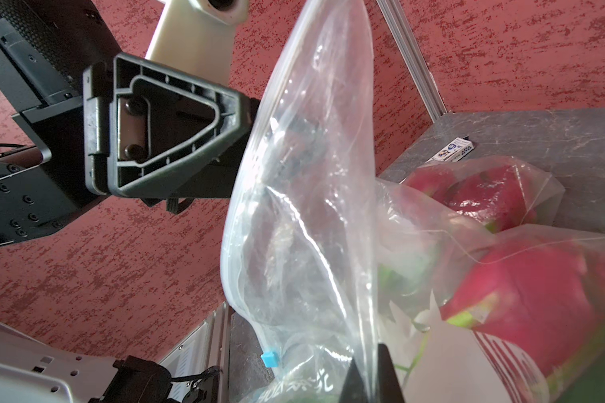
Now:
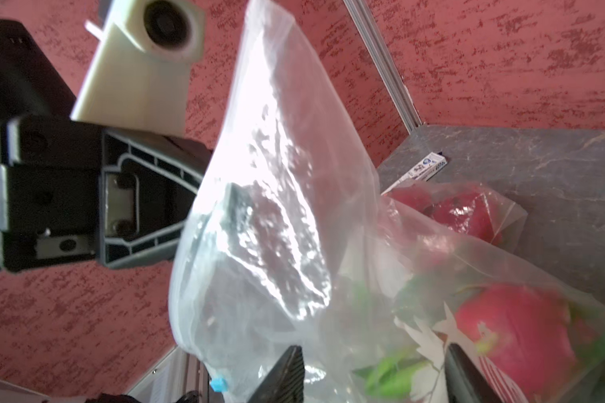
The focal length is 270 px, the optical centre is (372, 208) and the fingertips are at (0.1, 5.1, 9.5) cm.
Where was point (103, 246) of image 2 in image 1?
[115, 172]
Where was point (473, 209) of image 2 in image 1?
[503, 182]
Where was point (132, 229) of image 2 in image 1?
[144, 153]
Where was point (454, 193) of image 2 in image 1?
[483, 167]
